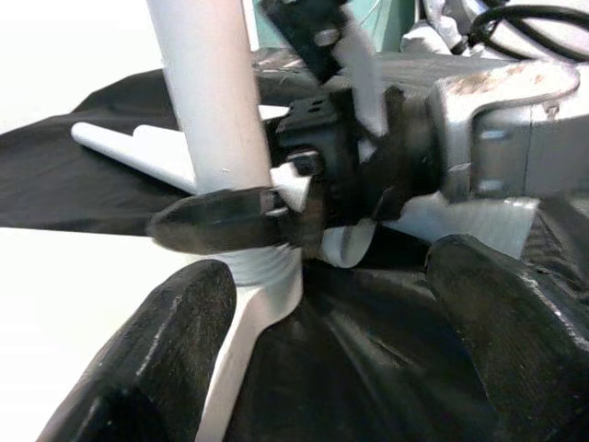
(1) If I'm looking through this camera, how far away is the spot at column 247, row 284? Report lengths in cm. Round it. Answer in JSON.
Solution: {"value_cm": 19}
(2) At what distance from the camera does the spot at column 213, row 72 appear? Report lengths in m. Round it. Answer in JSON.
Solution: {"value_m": 0.15}
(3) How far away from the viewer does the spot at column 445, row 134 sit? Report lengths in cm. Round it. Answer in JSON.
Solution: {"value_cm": 15}
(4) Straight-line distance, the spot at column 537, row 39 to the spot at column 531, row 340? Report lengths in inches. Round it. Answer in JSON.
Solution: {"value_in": 7}
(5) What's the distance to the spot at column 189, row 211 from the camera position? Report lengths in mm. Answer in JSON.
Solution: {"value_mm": 156}
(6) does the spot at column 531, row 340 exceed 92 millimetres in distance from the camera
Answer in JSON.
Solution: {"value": false}
